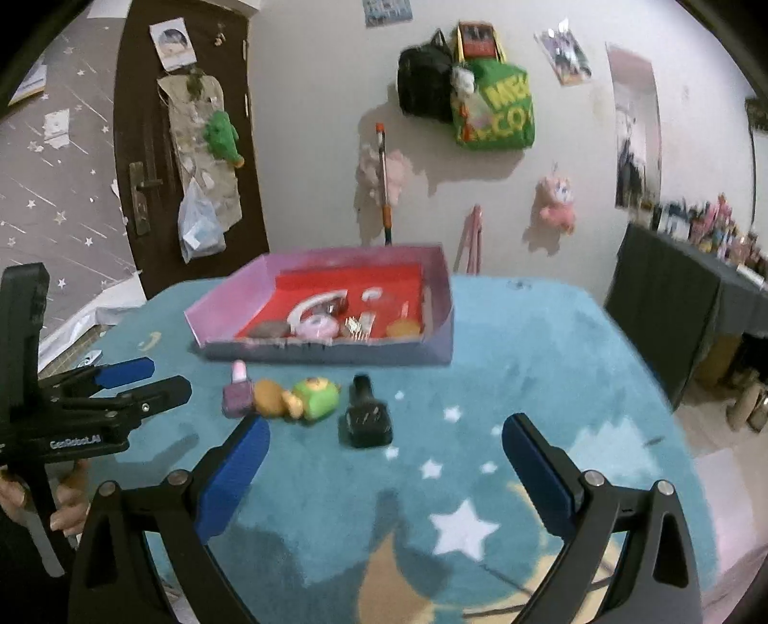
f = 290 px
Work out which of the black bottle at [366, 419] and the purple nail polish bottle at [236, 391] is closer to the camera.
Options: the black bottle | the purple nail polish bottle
the black bottle
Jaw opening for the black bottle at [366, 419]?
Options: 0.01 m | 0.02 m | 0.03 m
0.03 m
